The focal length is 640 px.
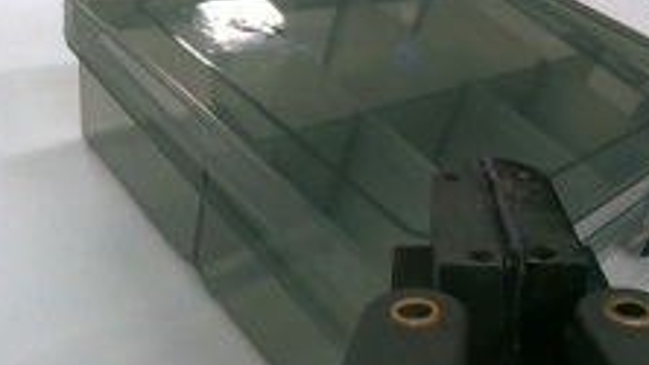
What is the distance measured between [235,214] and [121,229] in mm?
52

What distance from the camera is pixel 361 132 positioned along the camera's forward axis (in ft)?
0.566

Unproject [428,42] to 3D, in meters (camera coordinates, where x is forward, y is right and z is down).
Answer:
(0.226, 0.038, -0.050)

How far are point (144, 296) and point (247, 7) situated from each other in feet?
0.309

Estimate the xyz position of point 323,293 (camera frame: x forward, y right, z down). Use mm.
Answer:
(122, 0, 21)

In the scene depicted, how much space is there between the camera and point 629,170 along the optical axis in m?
0.182

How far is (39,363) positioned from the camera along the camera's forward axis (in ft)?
0.472

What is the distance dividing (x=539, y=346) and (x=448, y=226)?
2.2 centimetres

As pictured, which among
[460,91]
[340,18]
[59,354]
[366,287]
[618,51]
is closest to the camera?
[366,287]

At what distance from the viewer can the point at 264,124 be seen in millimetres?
159

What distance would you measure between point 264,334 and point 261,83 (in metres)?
0.066

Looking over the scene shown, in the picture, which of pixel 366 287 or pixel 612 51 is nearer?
pixel 366 287

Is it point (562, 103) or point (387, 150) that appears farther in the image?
point (562, 103)

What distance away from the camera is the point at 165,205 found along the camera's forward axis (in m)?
0.170

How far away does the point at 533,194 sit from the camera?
0.328 ft

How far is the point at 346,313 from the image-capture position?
4.41 inches

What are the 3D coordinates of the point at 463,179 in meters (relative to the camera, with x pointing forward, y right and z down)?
(0.114, 0.026, -0.001)

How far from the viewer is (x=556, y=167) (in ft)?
0.600

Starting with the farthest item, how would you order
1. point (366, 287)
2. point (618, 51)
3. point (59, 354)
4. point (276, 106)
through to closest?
point (618, 51) > point (276, 106) > point (59, 354) > point (366, 287)

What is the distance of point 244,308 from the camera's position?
15.5cm

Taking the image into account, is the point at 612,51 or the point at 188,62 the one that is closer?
the point at 188,62

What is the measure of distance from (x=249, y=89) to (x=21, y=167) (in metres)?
0.068

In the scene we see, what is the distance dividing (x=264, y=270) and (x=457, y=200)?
0.182ft
